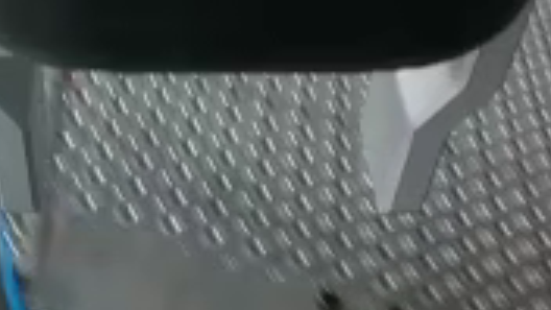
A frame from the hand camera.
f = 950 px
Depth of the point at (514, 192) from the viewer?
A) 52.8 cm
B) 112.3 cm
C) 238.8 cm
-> A)
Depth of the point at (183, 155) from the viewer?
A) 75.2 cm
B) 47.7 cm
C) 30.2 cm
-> B)
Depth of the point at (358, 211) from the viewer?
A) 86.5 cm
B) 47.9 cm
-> B)
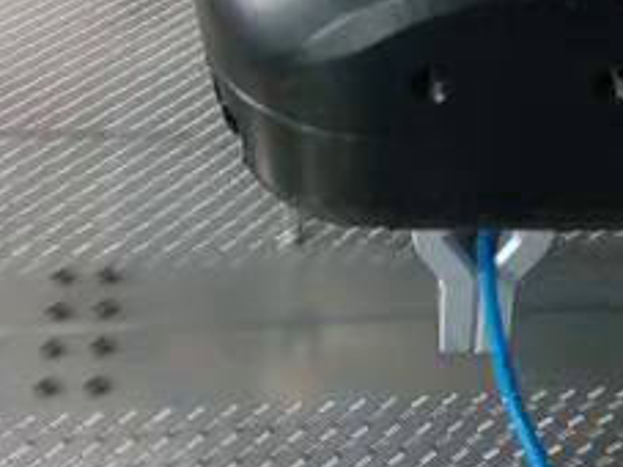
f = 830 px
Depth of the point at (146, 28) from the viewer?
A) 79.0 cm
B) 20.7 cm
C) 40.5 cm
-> A)
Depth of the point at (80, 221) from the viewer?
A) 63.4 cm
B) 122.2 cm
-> A)
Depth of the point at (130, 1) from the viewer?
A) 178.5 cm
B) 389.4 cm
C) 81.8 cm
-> C)
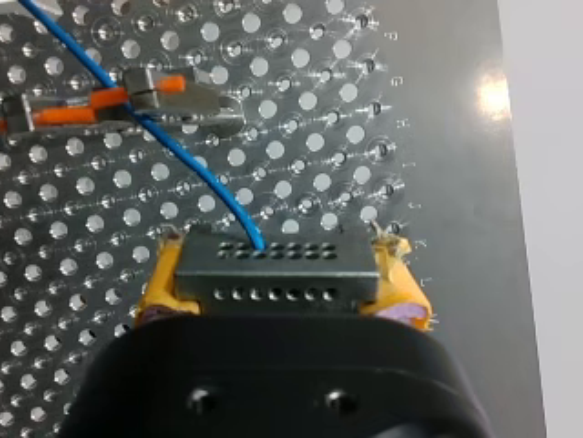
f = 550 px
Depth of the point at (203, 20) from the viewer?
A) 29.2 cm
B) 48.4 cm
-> A)
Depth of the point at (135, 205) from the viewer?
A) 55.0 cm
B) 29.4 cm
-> B)
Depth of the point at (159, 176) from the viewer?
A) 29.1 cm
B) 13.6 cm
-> A)
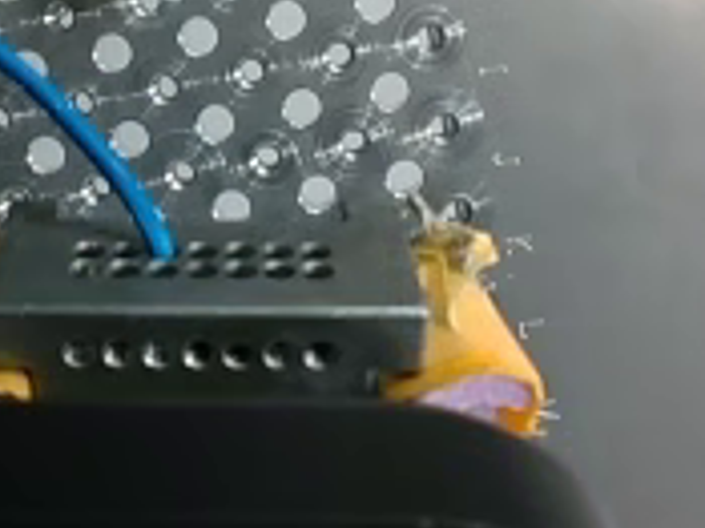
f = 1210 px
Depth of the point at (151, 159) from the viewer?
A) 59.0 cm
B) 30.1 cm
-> B)
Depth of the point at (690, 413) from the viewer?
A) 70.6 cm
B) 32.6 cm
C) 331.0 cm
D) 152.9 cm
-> B)
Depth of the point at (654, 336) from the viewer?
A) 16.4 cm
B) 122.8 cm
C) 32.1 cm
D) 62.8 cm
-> C)
